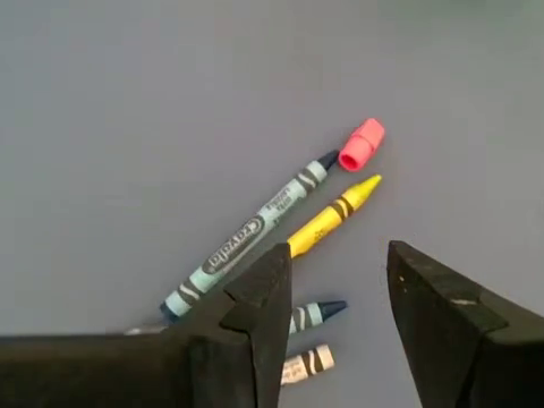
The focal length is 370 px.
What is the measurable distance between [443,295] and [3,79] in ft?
0.54

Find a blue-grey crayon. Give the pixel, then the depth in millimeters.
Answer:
[245, 240], 144 millimeters

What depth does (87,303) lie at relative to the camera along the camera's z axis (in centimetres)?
13.9

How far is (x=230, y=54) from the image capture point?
0.15 meters

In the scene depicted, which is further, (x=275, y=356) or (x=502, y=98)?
(x=502, y=98)

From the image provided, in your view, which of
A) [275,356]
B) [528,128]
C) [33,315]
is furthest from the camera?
[528,128]

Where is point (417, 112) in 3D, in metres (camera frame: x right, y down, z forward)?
(0.063, -0.040, 0.155)

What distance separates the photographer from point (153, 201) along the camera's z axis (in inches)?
5.68

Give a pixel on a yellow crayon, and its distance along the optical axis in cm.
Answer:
(332, 213), 14.1 cm

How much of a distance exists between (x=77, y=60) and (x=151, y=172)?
0.05m

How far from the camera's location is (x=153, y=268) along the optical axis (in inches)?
5.58

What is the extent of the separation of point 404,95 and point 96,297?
0.481ft

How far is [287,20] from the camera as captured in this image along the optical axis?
6.09 inches

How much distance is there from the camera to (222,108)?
0.490 ft

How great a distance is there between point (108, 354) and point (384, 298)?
0.420ft

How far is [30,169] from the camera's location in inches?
5.61

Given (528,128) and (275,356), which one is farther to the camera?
(528,128)

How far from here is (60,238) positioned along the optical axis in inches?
5.54

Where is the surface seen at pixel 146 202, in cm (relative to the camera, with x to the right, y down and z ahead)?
(-4.7, -0.1, 14.4)
